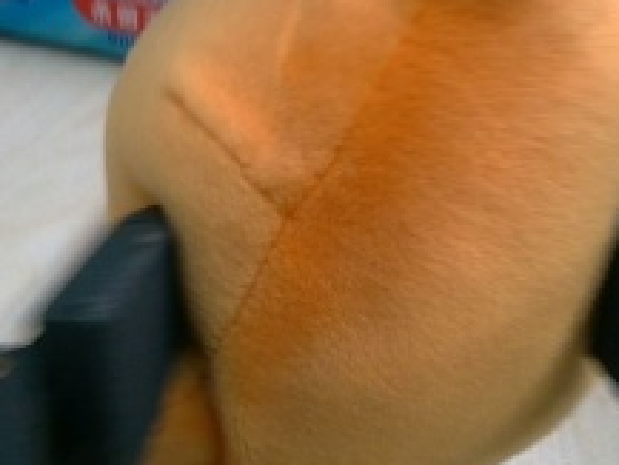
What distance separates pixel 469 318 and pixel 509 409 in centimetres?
1.8

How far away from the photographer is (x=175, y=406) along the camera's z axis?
3.36 inches

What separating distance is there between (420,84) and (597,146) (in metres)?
0.024

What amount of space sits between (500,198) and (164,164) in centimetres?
4.5

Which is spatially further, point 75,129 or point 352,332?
point 75,129

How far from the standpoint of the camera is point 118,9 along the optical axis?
0.230 meters

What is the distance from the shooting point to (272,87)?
0.260 feet

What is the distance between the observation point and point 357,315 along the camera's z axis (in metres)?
0.077

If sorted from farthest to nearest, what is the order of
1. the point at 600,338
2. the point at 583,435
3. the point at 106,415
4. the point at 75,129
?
1. the point at 75,129
2. the point at 583,435
3. the point at 600,338
4. the point at 106,415

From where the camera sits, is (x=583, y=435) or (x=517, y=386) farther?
(x=583, y=435)

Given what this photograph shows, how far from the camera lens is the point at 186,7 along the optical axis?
9.4cm

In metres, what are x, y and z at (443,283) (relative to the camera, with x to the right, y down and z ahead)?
(0.016, 0.006, 0.075)

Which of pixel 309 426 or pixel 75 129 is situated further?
pixel 75 129

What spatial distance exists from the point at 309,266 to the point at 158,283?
19 millimetres

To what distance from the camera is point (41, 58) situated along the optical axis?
0.244 meters

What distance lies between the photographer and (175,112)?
8.4 centimetres

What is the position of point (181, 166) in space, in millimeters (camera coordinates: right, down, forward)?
(-17, -9, 83)

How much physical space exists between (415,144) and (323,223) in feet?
0.049

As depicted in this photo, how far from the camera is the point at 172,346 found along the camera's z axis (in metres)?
0.085

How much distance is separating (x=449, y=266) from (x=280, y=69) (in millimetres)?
33

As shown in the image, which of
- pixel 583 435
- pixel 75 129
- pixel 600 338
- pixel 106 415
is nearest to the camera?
pixel 106 415

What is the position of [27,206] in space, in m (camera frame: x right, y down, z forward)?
(-0.085, -0.008, 0.190)

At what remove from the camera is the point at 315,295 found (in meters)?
0.078
